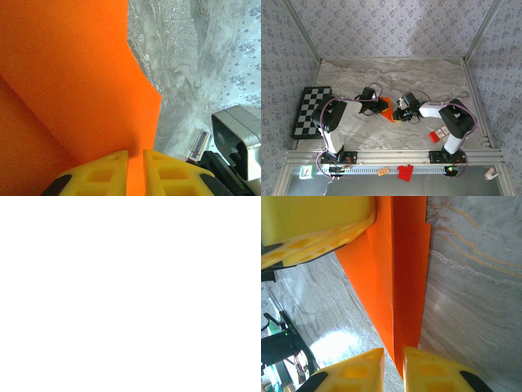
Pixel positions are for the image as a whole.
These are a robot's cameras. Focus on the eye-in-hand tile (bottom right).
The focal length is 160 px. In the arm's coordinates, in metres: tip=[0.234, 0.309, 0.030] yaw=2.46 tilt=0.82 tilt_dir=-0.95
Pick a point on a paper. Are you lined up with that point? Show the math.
Paper: at (403, 277)
Where the gripper would land if lowered vertically: (394, 354)
Offset right in the picture ≈ 0.005 m
Offset up in the picture ≈ 0.046 m
Picture right, in the arm's axes = (cos(yaw), sin(yaw)) = (cos(2.46), sin(2.46)) = (-0.777, 0.630)
Picture up, in the arm's axes = (-sin(yaw), cos(yaw)) = (-0.630, -0.777)
Move = offset right × picture right + offset up × picture up = 0.005 × (-0.777, 0.630) + 0.046 × (-0.630, -0.777) = (-0.033, -0.033) m
New position = tip + move = (0.234, 0.309) + (-0.033, -0.033) = (0.201, 0.276) m
Distance to move = √((-0.033)² + (-0.033)²) = 0.047 m
Lined up (within 0.02 m)? 0.047 ≥ 0.02, so no
